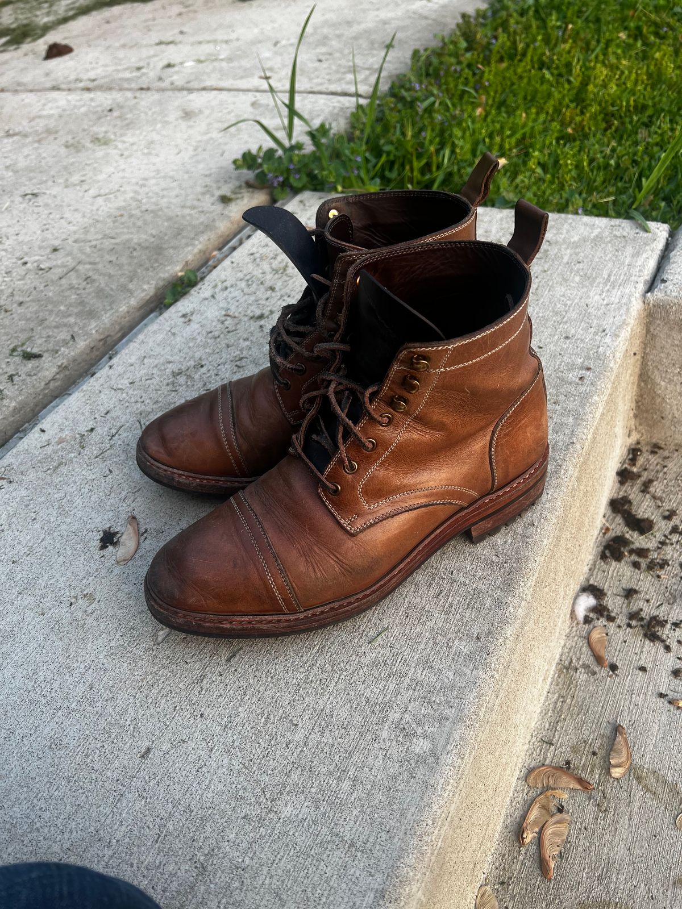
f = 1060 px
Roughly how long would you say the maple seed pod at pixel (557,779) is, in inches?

approximately 1.8 in

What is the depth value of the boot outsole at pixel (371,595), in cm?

approximately 64.4 cm

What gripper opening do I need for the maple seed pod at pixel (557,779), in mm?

approximately 13 mm

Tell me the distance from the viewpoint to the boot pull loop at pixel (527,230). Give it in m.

approximately 0.655 m

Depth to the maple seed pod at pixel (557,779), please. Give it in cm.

approximately 70.7 cm

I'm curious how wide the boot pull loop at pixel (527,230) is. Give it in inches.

approximately 0.8 in

